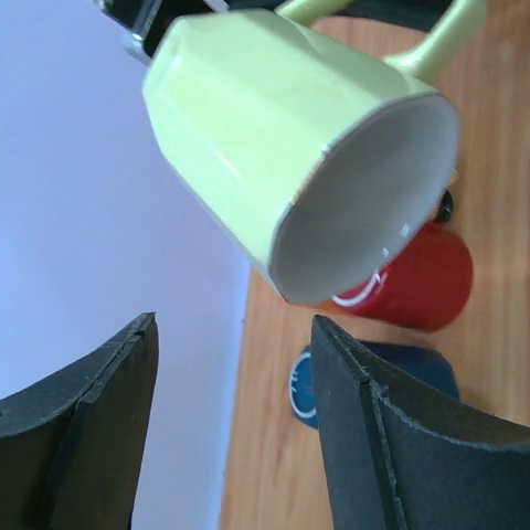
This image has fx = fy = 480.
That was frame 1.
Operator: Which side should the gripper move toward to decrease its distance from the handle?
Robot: right
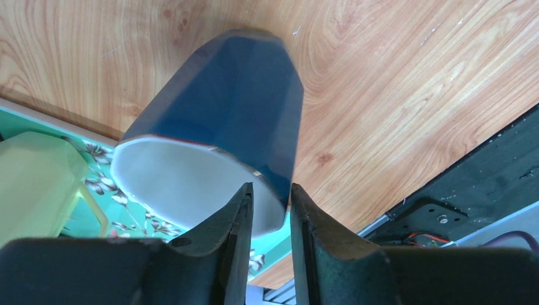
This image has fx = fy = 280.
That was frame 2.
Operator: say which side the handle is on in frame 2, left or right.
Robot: left
